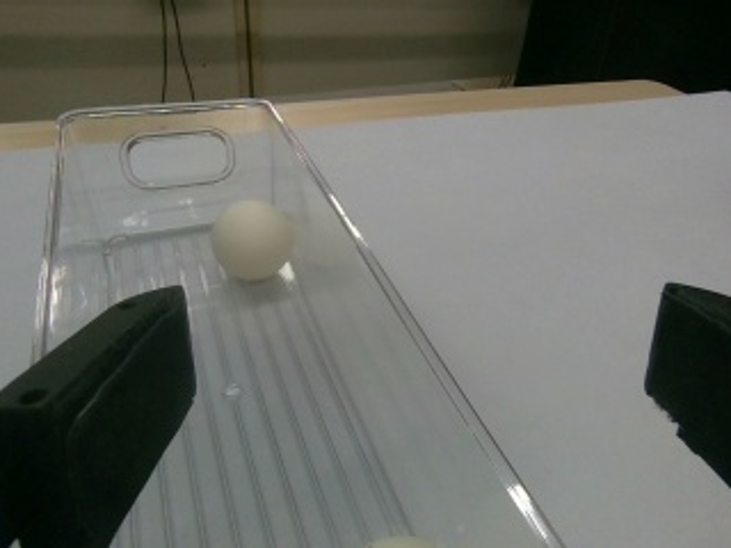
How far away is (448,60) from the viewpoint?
163.1cm

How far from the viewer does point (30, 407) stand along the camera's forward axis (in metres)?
0.06

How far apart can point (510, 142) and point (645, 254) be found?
0.15 meters

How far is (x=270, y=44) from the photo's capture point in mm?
1400

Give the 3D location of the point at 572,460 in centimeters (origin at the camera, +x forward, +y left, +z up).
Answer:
(19.9, -8.4, -7.5)

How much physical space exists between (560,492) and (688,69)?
116.9cm

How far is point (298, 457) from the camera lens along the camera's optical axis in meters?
0.19

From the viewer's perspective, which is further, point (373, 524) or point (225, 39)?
point (225, 39)

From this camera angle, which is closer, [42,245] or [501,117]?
[42,245]

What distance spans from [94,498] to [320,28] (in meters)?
1.55

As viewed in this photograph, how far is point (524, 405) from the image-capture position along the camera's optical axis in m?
0.22

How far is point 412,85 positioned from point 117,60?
87.2 centimetres

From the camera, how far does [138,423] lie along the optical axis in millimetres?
73

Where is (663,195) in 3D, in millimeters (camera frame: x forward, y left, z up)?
(378, -230, 61)

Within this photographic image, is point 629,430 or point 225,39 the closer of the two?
point 629,430

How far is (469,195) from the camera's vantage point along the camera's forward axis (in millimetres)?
350

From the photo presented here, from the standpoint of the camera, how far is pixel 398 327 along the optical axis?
0.805ft

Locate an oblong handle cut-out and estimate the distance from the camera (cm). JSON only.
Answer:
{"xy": [177, 156], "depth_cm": 28.7}
